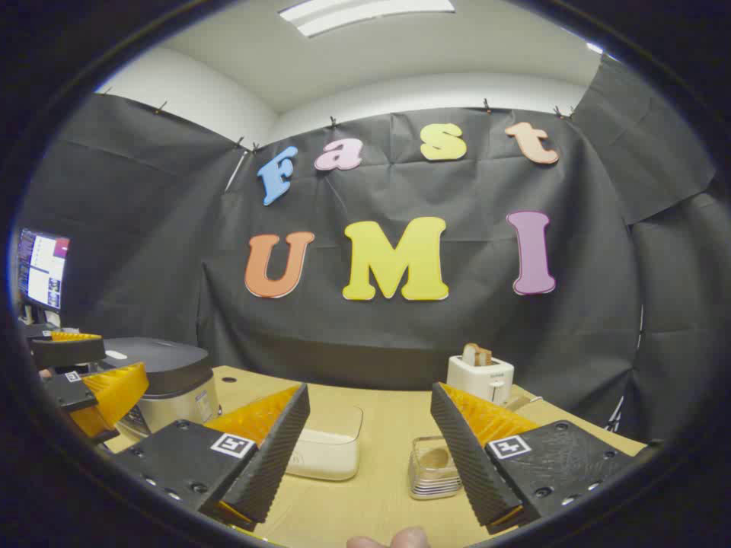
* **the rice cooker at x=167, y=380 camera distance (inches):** 8.9
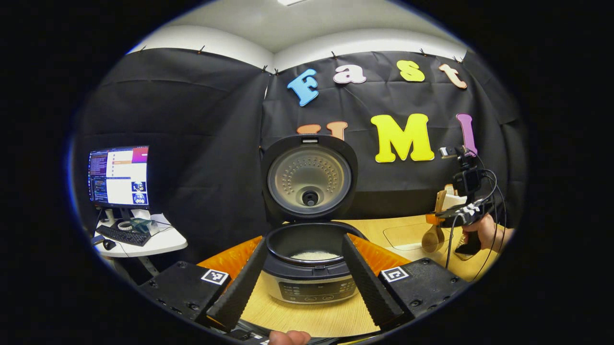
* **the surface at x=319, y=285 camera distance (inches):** 6.3
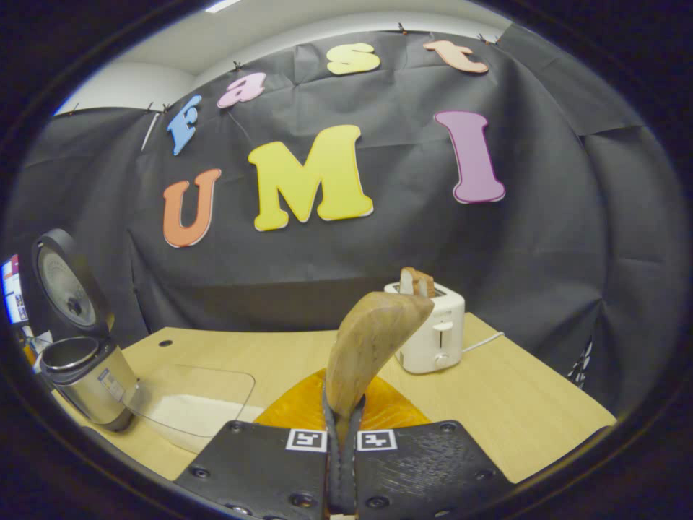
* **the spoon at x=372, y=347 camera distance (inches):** 3.4
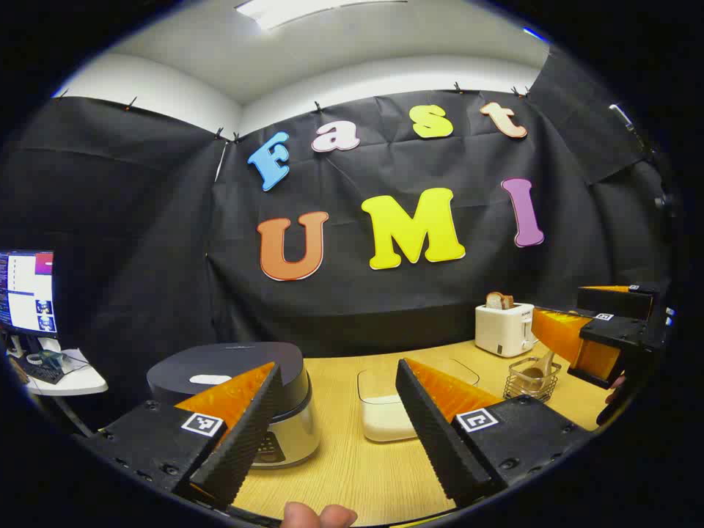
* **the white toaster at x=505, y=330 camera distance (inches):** 19.9
